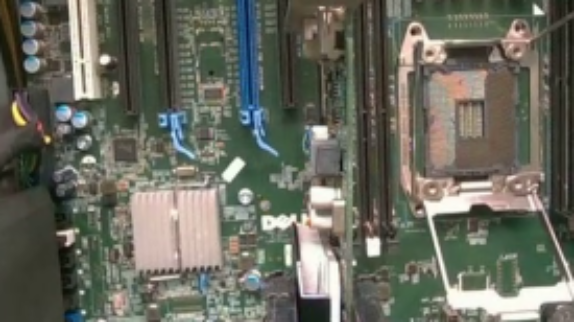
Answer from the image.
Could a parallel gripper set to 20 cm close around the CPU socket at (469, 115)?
yes
